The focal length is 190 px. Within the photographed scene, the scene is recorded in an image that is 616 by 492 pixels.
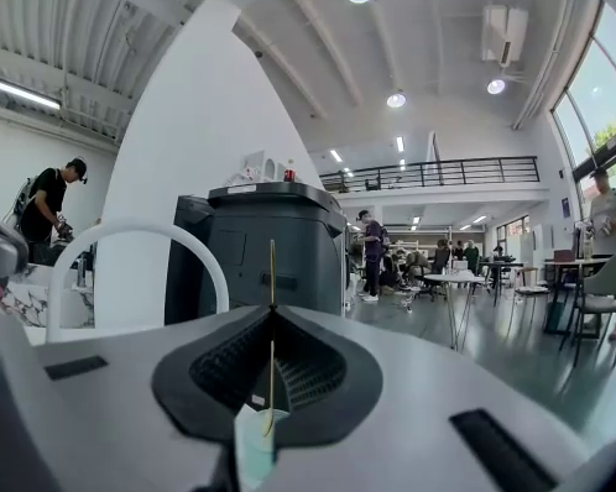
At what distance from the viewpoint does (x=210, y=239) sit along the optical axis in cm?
72.0

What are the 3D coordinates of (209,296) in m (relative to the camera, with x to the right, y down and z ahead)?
(-0.392, 0.215, 0.693)

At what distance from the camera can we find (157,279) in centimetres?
52.7

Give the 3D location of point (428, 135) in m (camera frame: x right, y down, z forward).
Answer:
(3.550, -2.967, 4.427)

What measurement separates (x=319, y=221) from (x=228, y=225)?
35.5cm

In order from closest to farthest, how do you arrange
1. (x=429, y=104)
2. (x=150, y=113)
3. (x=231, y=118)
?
(x=150, y=113)
(x=231, y=118)
(x=429, y=104)

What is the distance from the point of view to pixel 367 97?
14.472ft

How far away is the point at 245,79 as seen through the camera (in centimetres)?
167.2

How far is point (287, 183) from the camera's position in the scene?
562 mm

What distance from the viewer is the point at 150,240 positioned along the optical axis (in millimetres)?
492

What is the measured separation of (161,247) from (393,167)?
19.268 ft

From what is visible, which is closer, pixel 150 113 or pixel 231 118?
pixel 150 113

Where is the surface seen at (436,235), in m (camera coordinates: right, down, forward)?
(3.807, -0.217, 5.186)

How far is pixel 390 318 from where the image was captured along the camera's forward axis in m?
2.447

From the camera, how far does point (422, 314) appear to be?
8.317ft

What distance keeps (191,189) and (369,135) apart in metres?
5.480

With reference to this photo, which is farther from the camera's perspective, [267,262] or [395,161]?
[395,161]

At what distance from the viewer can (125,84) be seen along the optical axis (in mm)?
1089

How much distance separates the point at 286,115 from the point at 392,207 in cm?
394.3

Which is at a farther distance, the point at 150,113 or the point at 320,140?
the point at 320,140

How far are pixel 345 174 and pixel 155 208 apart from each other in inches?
238.49

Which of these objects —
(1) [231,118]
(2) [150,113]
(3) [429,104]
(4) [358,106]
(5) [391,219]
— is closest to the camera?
(2) [150,113]

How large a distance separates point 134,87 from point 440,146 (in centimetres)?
659.6
